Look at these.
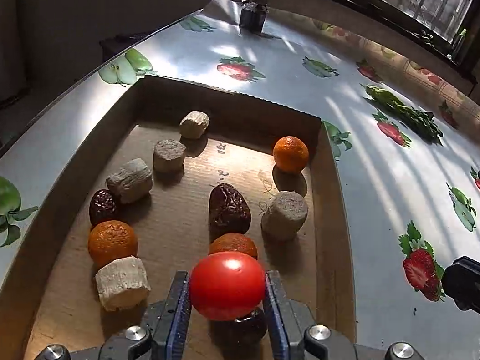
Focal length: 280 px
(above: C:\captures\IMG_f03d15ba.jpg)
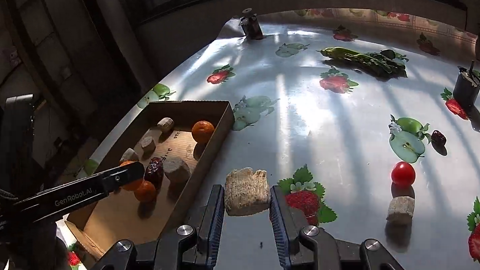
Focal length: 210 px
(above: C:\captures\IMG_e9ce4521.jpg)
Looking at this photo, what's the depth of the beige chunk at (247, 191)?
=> 4.5 inches
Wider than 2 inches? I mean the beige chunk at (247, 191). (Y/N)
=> N
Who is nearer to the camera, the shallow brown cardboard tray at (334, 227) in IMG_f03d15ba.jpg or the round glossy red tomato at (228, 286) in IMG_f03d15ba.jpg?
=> the round glossy red tomato
